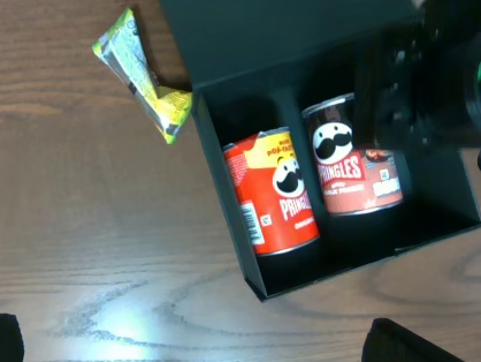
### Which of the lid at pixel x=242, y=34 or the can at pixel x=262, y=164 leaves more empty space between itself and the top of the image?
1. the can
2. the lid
1.

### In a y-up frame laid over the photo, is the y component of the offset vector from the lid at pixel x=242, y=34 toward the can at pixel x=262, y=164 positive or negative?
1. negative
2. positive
1.

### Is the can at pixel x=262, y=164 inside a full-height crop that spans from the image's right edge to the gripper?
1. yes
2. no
1.

